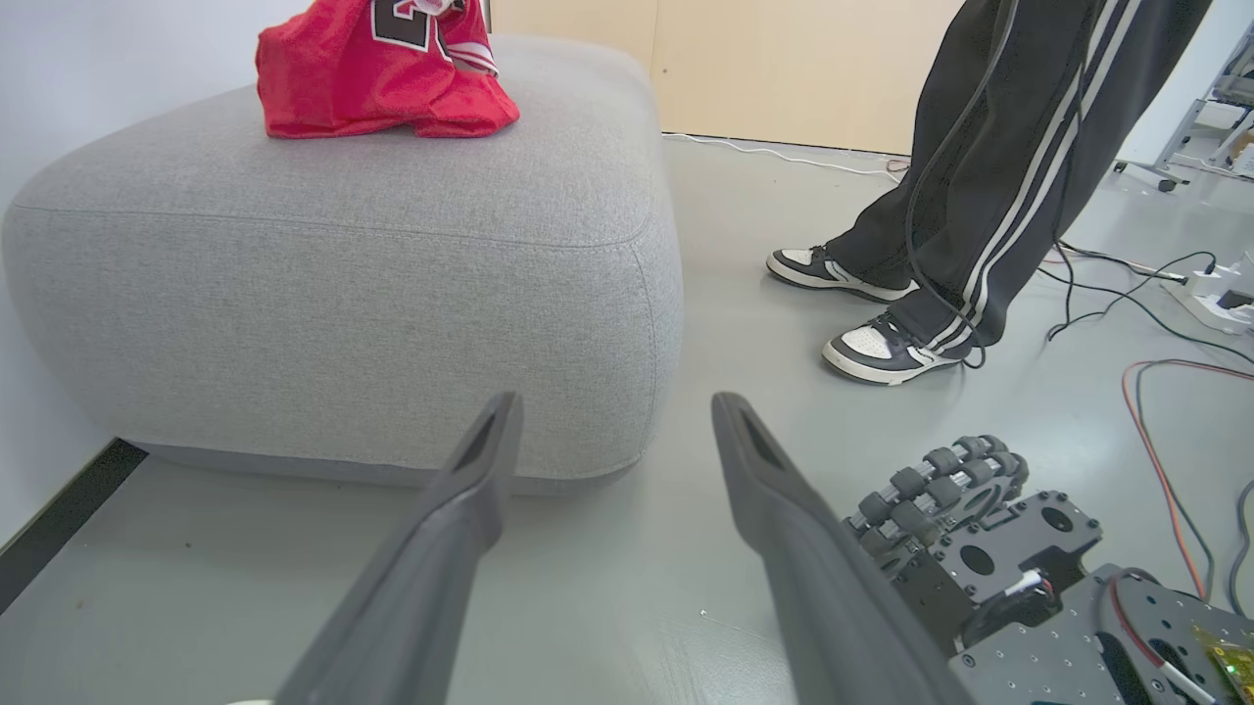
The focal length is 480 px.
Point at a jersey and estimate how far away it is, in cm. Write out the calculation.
Pixel: (381, 68)
Edge pixels: (257, 69), (496, 68)
Size in the image = √((496 - 257)² + (69 - 68)²) = 239 px
True size ≈ 18.9 cm
Depth = focal length × true size / size in the image = 480 × 18.9 / 239 = 38.0 cm
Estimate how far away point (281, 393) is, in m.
0.363
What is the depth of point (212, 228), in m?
0.318
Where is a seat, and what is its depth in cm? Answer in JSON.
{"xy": [343, 273], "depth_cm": 32.2}
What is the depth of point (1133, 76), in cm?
48.2
